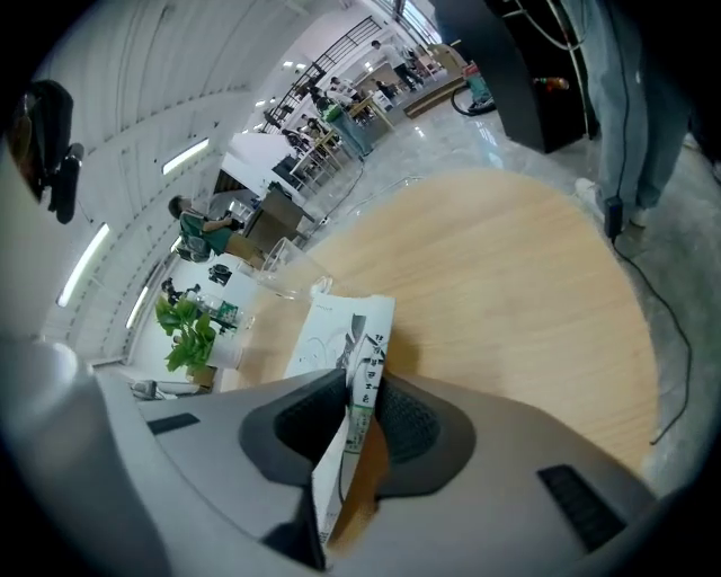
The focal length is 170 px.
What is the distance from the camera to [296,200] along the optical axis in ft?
13.835

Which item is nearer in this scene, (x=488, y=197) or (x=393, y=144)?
(x=488, y=197)

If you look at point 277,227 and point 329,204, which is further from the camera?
point 329,204

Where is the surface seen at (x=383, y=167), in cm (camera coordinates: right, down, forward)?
(27.2, -136.0, 170.0)

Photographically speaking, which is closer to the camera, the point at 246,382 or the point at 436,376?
the point at 436,376

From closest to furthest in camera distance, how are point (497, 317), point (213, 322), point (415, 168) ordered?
1. point (497, 317)
2. point (213, 322)
3. point (415, 168)

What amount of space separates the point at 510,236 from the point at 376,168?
2.206 metres

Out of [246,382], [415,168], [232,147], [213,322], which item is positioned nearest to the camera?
[246,382]

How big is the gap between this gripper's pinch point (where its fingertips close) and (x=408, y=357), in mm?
61

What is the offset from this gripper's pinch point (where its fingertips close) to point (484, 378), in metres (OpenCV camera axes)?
(0.094, 0.011, -0.012)

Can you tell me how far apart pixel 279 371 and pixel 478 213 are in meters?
0.372

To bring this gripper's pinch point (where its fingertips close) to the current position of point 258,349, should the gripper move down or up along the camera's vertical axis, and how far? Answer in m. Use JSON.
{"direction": "down", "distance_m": 0.107}

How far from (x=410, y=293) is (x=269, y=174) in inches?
214.15

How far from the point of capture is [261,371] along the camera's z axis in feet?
1.044

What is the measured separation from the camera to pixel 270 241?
2.296 metres

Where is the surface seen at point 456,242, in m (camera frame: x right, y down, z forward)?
(0.100, -0.045, 0.159)

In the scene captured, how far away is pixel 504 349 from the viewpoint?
0.094 m

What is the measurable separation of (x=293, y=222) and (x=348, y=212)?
35.51 inches

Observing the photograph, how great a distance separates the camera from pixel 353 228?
1.079ft

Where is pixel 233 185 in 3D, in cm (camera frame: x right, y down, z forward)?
(-414.4, -334.1, 436.7)

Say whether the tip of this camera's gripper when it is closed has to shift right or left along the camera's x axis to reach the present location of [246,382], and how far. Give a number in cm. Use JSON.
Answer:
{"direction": "left", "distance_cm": 28.1}

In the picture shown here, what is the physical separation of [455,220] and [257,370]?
466mm

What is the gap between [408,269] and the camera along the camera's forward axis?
187 millimetres

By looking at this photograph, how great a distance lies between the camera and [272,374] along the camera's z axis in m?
0.283

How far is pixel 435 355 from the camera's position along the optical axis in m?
0.127

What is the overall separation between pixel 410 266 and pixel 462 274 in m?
0.059

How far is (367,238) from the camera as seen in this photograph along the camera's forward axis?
10.80 inches
